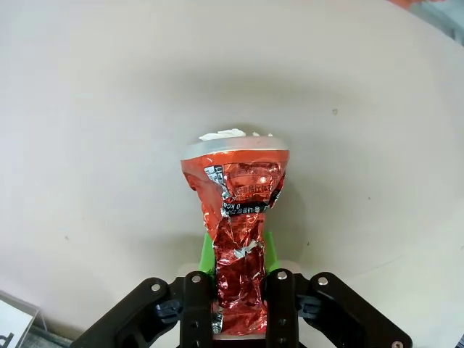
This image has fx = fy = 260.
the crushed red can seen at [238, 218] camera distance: 11.2 centimetres
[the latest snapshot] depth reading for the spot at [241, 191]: 10.8 centimetres
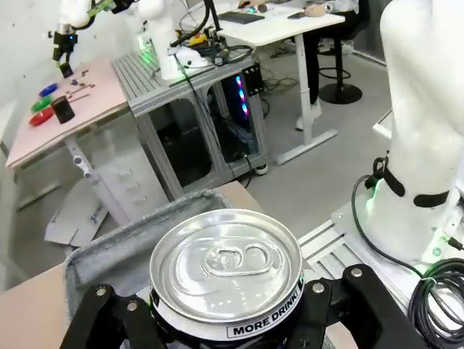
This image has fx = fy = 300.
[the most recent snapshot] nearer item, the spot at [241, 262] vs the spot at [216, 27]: the spot at [241, 262]
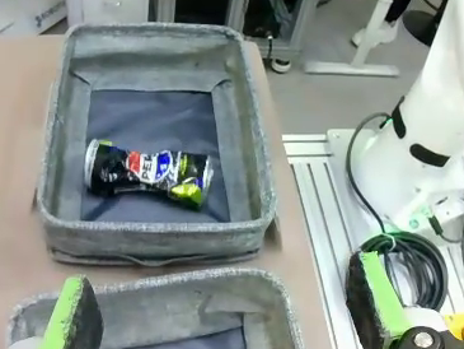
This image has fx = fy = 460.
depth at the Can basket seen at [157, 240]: 40.0 centimetres
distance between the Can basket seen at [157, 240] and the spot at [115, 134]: 18.7 centimetres
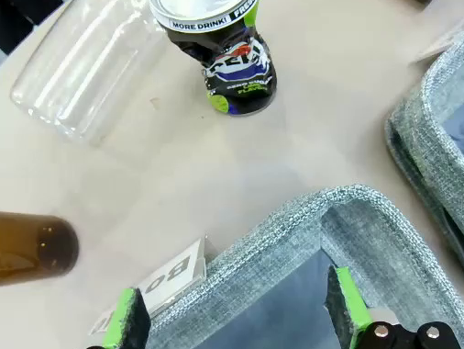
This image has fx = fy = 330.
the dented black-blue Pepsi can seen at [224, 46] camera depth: 16.6 centimetres
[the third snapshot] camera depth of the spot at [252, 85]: 51.3 centimetres
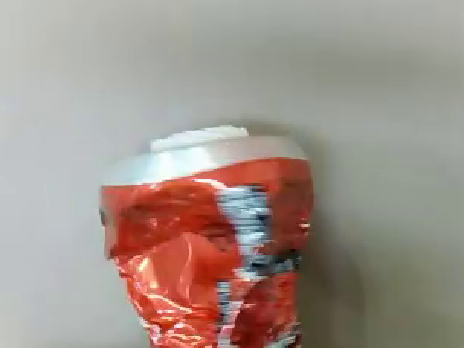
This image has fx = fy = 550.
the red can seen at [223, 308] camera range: 11.3 centimetres
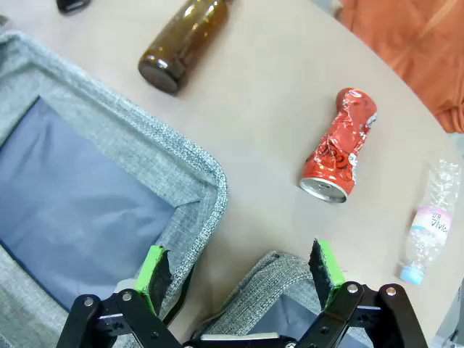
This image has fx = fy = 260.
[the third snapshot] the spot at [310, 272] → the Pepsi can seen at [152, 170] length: 20.1 centimetres
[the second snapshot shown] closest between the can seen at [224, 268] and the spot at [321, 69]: the can seen at [224, 268]
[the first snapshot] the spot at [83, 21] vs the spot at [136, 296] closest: the spot at [136, 296]
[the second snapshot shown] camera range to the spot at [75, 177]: 220.4 centimetres
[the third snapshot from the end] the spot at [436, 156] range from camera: 16.5 centimetres
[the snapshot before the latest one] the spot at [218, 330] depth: 11.3 centimetres
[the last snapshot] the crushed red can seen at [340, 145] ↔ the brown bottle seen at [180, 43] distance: 18.5 centimetres
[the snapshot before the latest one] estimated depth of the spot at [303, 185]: 12.3 centimetres
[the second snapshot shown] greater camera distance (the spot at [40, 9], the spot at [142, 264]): the spot at [40, 9]
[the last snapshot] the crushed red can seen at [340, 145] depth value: 24.8 centimetres
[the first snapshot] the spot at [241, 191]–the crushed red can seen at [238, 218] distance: 1.3 centimetres
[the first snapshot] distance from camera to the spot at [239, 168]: 10.7 centimetres
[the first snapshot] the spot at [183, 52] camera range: 14.0 centimetres
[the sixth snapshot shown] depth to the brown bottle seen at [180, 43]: 22.5 centimetres
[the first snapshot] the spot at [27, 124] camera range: 14.2 centimetres
